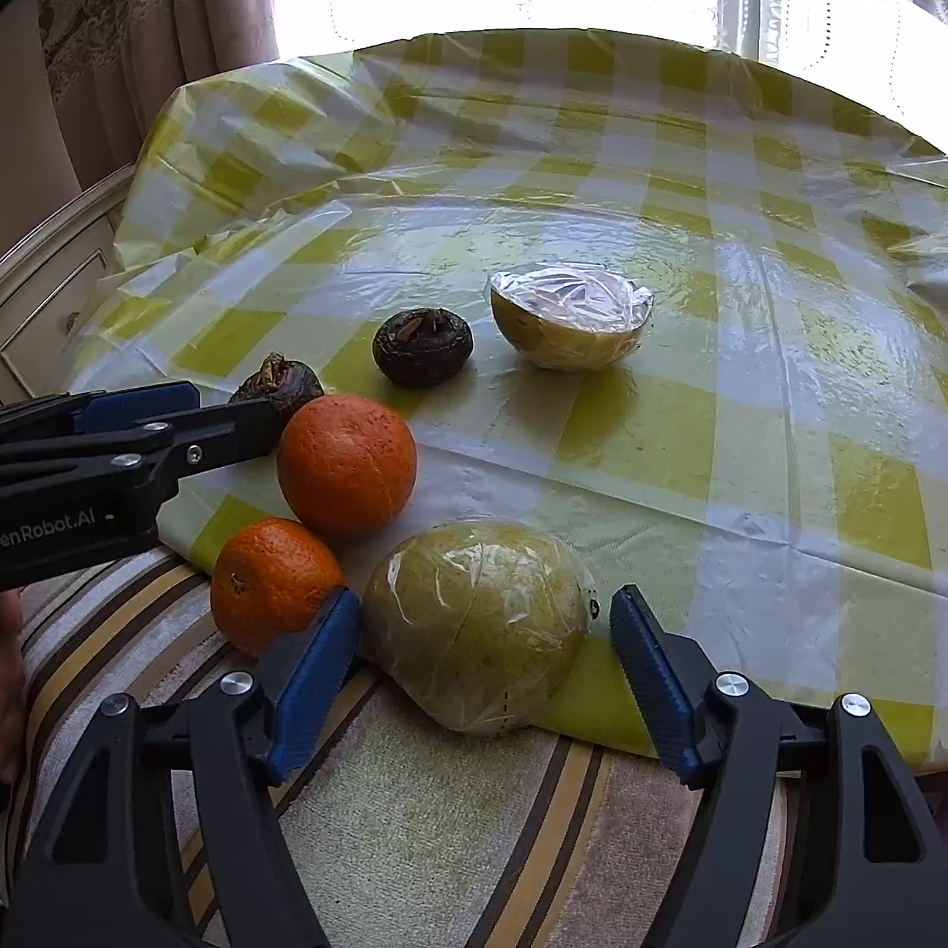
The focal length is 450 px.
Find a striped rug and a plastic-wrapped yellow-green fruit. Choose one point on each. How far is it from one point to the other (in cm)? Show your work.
Striped rug: at (420, 833), depth ≈ 8.0 cm
Plastic-wrapped yellow-green fruit: at (474, 611), depth ≈ 9.8 cm
Gap in the image plane ≈ 5.4 cm
Depth gap = 9.8 - 8.0 = 1.8 cm
Straight-line distance = √(gap in the image plane² + depth gap²) = √(5.4² + 1.8²) = 5.7 cm
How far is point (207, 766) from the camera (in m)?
0.049
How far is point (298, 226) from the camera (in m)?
0.300
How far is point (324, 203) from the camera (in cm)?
32.9
